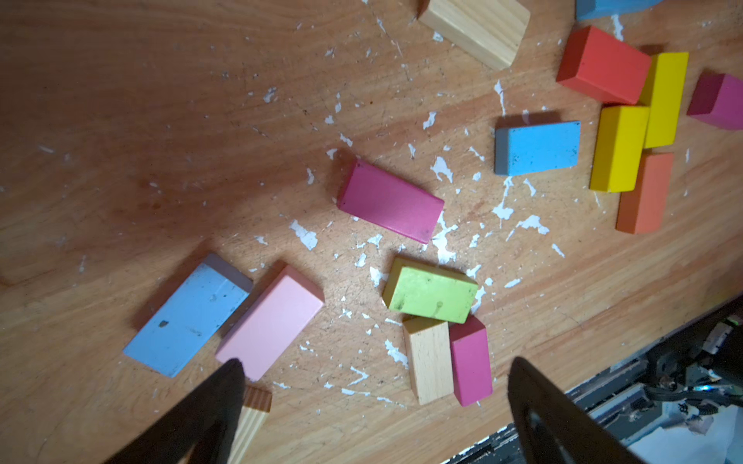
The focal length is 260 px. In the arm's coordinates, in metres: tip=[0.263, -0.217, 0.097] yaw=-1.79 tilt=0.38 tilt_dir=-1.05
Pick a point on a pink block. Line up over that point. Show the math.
Pink block: at (269, 321)
Spot straight below the gripper: (341, 281)
Offset right in the picture ≈ -0.044 m
Offset up in the picture ≈ -0.012 m
Picture right, in the arm's axes = (cos(yaw), sin(yaw)) = (cos(-1.79), sin(-1.79)) = (-0.217, -0.976)
Picture up, in the arm's axes = (-sin(yaw), cos(yaw)) = (0.976, -0.217)
Move = offset right × picture right + offset up × picture up = -0.044 × (-0.217, -0.976) + (-0.012) × (0.976, -0.217) = (-0.002, 0.046) m
Goal = tip + move = (0.263, -0.217) + (-0.002, 0.046) = (0.261, -0.171) m
Length of the move = √((-0.002)² + 0.046²) = 0.046 m
Already lined up (within 0.02 m)? 0.046 ≥ 0.02, so no
